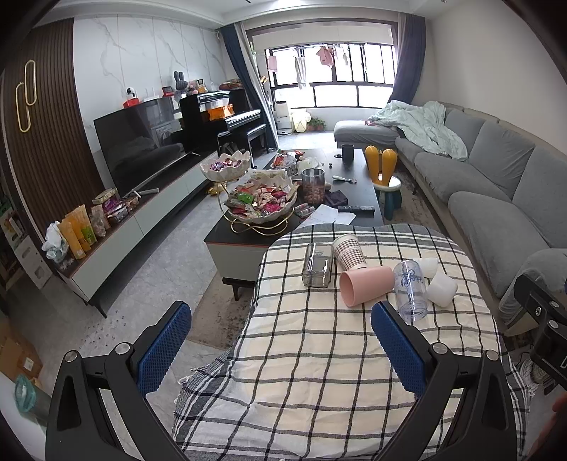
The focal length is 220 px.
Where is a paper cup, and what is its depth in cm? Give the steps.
Pixel: (347, 250)
Endpoints: (336, 258), (361, 249)
Size in the image = √((361 - 336)² + (258 - 249)²) = 27 px
Actual size ≈ 6.1 cm
Depth = focal length · actual size / size in the image = 220 · 6.1 / 27 = 49.7 cm
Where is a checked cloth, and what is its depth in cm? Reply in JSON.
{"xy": [308, 383], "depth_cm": 31.3}
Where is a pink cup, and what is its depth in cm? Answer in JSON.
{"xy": [361, 285], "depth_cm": 39.1}
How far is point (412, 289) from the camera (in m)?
0.36
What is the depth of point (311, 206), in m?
0.92
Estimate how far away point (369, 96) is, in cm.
358.5
